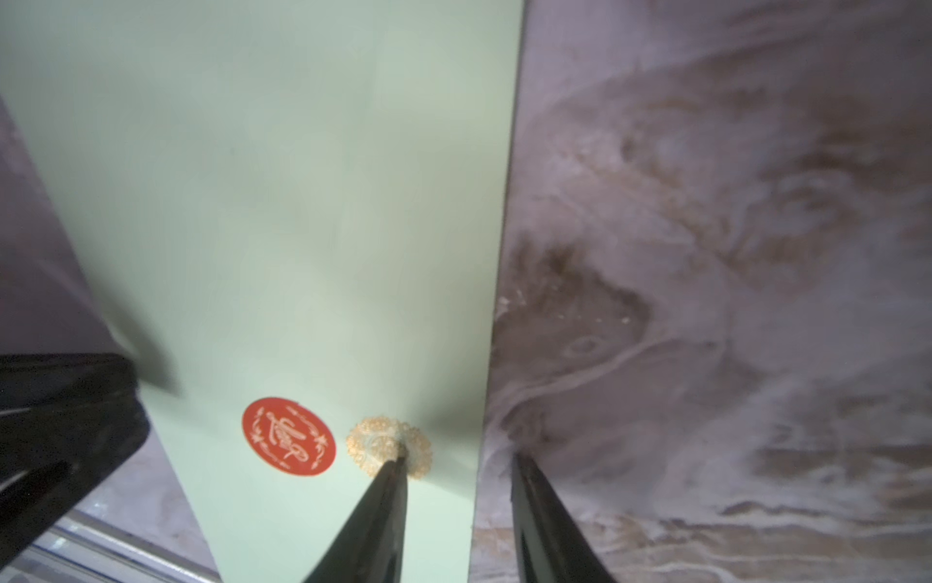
Please estimate the fingertips' distance from the red seal near [289, 436]. (Unit: cm) -> roughly 5.4 centimetres
Which side would I find the light green envelope on relative to my fingers, left or right? -> left
What depth does the camera see the light green envelope at in cm? -> roughly 6.7 centimetres
Report the horizontal and vertical correction that brings the gripper in line with the gold round seal near [380, 438]. (Unit: cm) -> left by 2.4 centimetres, then up by 0.8 centimetres
How far off is the gold round seal near [380, 438] from whoever took this picture in cm? -> roughly 9.6 centimetres
